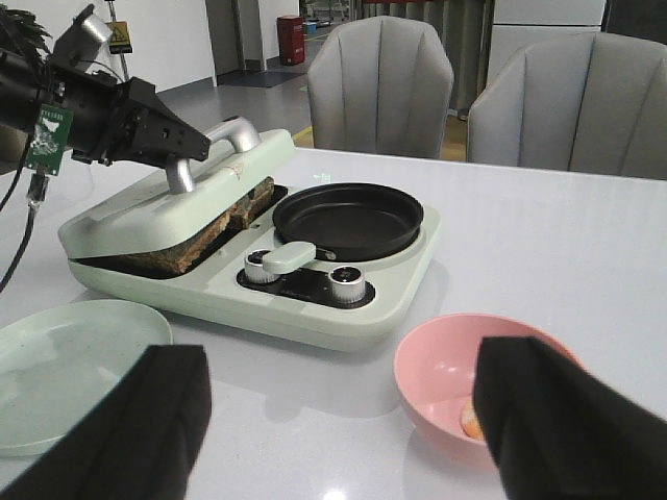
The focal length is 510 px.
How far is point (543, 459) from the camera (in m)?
0.073
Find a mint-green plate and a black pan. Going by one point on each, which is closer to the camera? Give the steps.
Mint-green plate: pixel (66, 354), depth ≈ 47.5 cm
Black pan: pixel (355, 223), depth ≈ 58.1 cm
Depths: 47.5 < 58.1
Answer: mint-green plate
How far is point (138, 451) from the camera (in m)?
0.075
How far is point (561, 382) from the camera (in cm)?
8.5
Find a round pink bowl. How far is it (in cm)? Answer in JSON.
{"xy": [436, 354], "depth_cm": 40.6}
